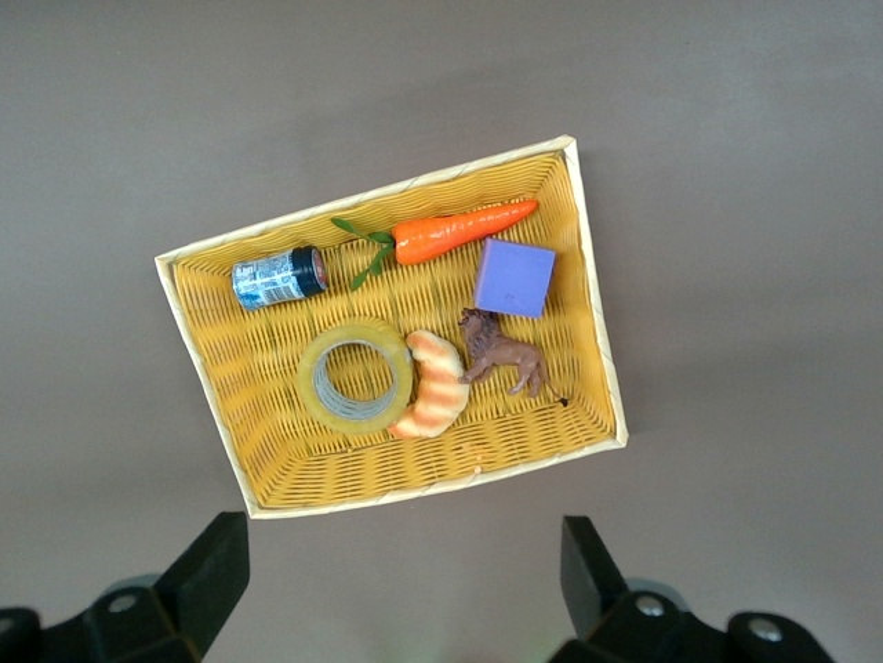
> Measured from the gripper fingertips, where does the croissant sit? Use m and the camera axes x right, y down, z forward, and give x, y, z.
(0.009, 0.003, 0.369)
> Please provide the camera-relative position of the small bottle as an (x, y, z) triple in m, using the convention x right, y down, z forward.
(-0.141, -0.054, 0.496)
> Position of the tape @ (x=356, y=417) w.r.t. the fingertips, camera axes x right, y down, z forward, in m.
(-0.077, 0.024, 0.367)
